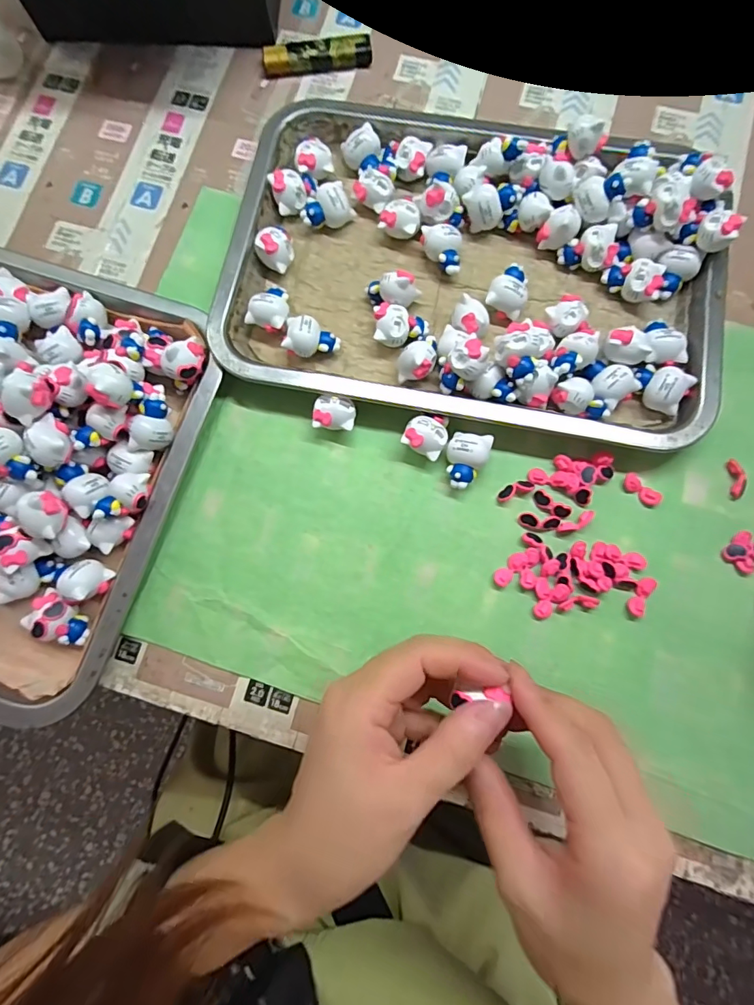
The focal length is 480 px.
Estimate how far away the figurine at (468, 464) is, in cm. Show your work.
Edge pixels: (461, 432), (461, 490)
Physical size ≈ 3.5 cm
Size in the image = 490 − 432 = 58 px
Depth = focal length × physical size / size in the image = 480 × 3.5 / 58 = 29.0 cm
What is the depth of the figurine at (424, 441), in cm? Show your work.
Edge pixels: (407, 423), (445, 446)
Physical size ≈ 2.7 cm
Size in the image = √((445 − 407)² + (446 − 423)²) = 44 px
Depth = focal length × physical size / size in the image = 480 × 2.7 / 44 = 29.5 cm
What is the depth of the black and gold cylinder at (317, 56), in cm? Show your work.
Edge pixels: (261, 63), (372, 49)
Physical size ≈ 8.2 cm
Size in the image = √((372 − 261)² + (63 − 49)²) = 112 px
Depth = focal length × physical size / size in the image = 480 × 8.2 / 112 = 35.1 cm
